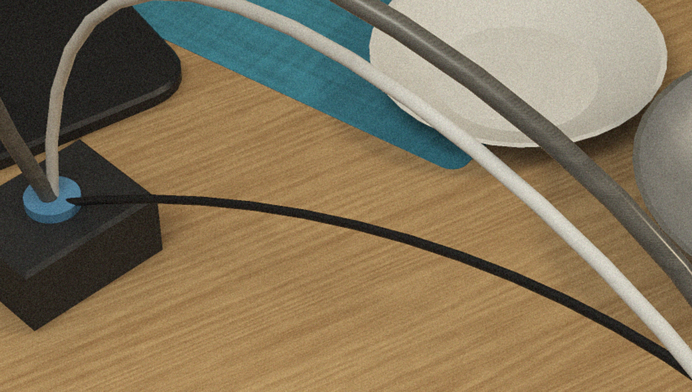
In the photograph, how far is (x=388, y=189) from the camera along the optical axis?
3.137 ft

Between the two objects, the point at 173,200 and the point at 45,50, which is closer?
the point at 173,200

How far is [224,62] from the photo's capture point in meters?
1.027

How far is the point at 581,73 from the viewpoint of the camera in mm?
1010

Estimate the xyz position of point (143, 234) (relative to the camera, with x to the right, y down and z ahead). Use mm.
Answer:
(-92, 18, 910)

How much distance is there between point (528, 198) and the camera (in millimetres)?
618

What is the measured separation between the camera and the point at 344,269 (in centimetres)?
91.7

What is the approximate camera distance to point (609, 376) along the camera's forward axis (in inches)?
34.15

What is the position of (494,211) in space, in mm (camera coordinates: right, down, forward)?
(70, 7, 944)

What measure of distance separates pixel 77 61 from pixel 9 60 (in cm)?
3.5

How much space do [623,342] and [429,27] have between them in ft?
0.737

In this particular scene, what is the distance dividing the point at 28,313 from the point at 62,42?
0.633 ft

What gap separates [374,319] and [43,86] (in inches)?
8.80

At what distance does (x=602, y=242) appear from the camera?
92.8 cm

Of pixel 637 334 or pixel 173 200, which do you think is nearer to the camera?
pixel 637 334

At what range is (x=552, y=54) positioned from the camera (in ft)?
3.353

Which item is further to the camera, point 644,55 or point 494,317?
point 644,55

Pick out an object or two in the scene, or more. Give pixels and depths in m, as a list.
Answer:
- plate (536, 59): 1.019 m
